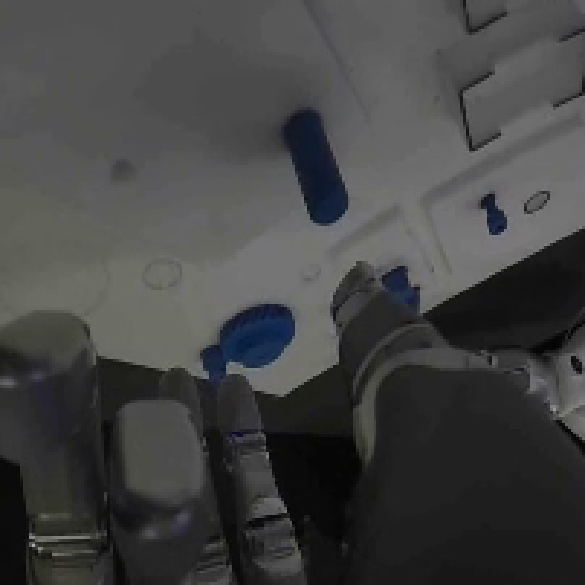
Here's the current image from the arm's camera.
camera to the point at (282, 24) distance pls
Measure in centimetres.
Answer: 13.0
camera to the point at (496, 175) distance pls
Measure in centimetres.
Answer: 22.9
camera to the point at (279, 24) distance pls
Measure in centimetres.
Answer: 13.0
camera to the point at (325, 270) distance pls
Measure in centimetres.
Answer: 28.1
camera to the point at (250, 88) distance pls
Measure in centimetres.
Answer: 14.5
